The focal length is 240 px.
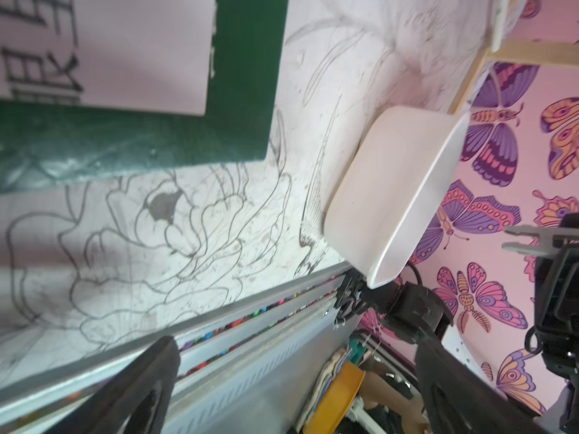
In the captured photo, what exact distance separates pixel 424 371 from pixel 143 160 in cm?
12.7

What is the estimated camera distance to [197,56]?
0.088 metres

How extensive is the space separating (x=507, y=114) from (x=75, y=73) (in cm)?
81.5

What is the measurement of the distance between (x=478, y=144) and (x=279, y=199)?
689mm

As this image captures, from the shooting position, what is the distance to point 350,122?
19.2 centimetres

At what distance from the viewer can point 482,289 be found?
0.599 m

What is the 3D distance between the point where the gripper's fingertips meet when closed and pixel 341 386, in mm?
679

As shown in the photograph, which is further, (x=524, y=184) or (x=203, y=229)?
(x=524, y=184)

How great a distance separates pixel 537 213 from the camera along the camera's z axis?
1.783 feet

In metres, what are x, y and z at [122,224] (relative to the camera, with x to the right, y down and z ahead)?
(-0.066, 0.003, 0.100)

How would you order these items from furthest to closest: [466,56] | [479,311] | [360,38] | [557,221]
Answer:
1. [479,311]
2. [557,221]
3. [466,56]
4. [360,38]

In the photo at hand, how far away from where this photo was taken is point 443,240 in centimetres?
65.2

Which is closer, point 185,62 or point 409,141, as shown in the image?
point 185,62

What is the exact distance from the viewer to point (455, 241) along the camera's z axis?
0.635m

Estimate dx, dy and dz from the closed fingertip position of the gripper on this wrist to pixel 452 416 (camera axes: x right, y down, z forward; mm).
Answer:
(49, 12, -18)

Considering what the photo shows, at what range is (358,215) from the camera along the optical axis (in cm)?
20.0

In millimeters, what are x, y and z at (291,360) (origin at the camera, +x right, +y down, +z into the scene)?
(3, 198, 362)

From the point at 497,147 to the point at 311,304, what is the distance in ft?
2.047

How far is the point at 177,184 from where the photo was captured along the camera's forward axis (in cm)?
10.8

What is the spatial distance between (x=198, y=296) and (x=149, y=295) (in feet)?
0.106

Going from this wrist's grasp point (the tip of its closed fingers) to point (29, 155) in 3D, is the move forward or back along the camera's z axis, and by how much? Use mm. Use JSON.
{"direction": "back", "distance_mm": 26}

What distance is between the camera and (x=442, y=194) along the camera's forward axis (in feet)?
1.184

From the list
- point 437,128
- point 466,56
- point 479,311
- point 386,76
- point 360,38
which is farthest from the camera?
point 479,311

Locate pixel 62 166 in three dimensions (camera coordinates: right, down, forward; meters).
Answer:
(-0.069, -0.014, 0.077)

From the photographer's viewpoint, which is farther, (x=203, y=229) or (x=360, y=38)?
(x=360, y=38)

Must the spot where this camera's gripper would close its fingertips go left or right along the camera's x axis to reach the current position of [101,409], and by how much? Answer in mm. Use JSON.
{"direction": "left", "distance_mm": 52}
